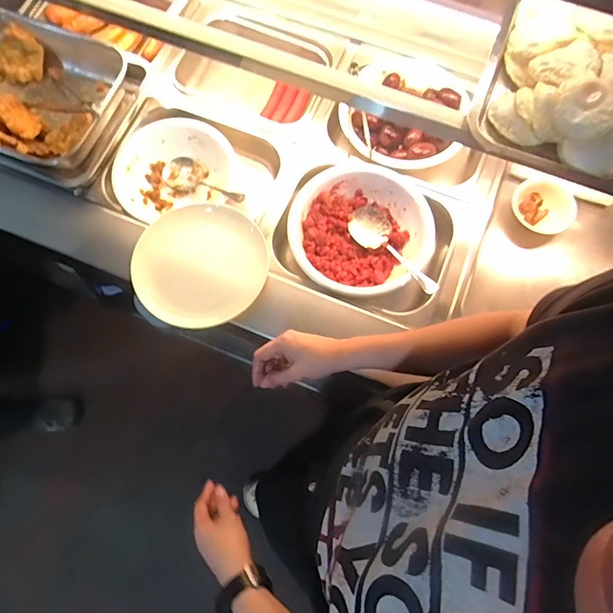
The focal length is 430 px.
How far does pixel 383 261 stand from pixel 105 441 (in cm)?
120.1

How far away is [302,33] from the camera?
90.9 cm

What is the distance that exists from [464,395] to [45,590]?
1600mm

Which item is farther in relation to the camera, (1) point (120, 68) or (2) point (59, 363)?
(2) point (59, 363)

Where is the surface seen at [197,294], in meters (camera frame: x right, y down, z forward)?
(-0.181, -0.019, 0.714)

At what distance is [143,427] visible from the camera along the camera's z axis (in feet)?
4.87

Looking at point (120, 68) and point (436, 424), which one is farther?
point (120, 68)

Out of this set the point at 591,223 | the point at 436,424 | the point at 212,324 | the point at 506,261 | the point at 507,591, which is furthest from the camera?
the point at 506,261

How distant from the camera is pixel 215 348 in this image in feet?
4.60

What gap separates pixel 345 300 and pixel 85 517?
1.28m

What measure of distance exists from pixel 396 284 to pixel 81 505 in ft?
4.37

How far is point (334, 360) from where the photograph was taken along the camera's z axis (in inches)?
22.20

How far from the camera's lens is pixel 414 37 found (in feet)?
2.88

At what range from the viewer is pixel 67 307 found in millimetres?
1355

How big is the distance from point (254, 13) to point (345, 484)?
0.96 metres

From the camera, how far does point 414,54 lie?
0.85 meters

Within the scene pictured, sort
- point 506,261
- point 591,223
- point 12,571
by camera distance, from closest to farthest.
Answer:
point 591,223 < point 506,261 < point 12,571

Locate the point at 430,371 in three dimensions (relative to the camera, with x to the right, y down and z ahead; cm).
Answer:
(15.8, 8.3, 54.8)

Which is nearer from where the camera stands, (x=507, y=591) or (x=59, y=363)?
(x=507, y=591)

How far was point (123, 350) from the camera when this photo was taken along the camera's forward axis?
4.681 ft

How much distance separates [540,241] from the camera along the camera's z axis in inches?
32.19

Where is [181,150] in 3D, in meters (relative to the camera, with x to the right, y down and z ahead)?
(-0.248, -0.310, 0.851)

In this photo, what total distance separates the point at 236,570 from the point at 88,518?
1208mm
